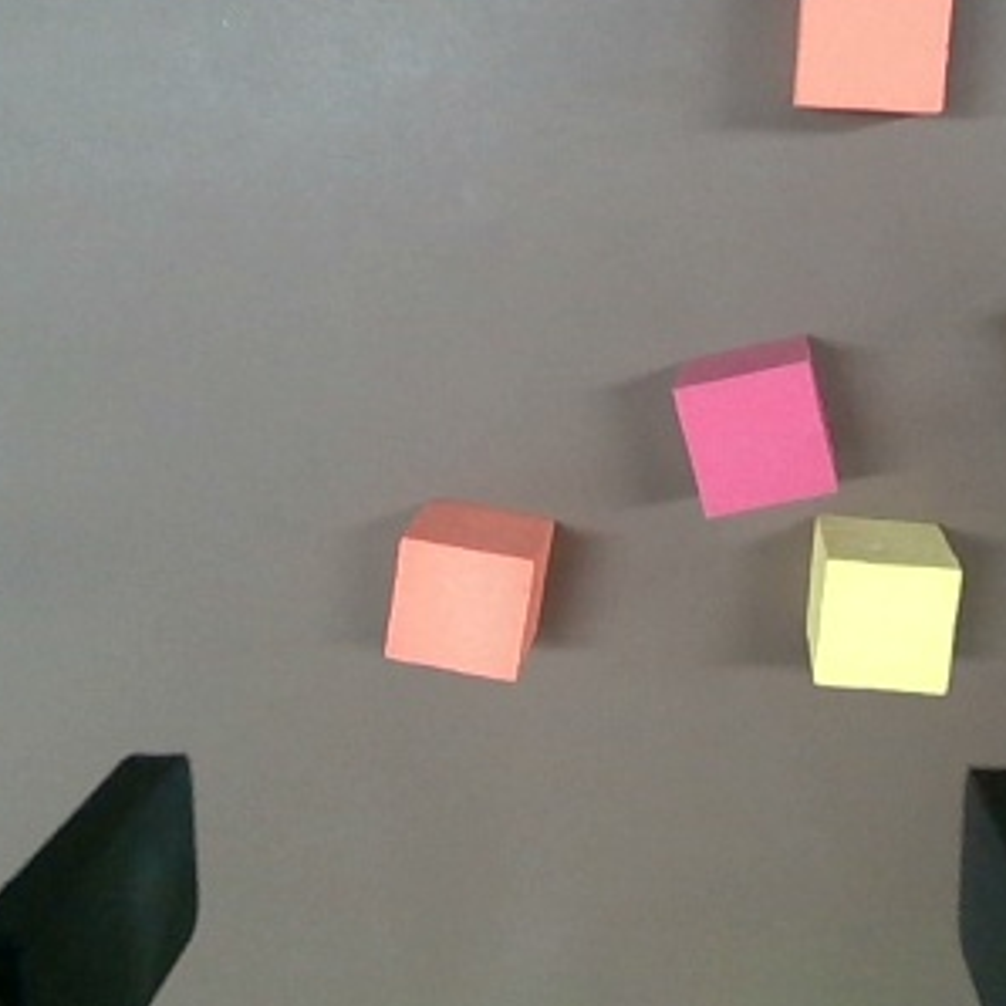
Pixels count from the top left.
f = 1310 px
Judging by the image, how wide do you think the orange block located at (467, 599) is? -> 2.6 in
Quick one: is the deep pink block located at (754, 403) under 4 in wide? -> Yes
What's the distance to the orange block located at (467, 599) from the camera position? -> 23.3 in
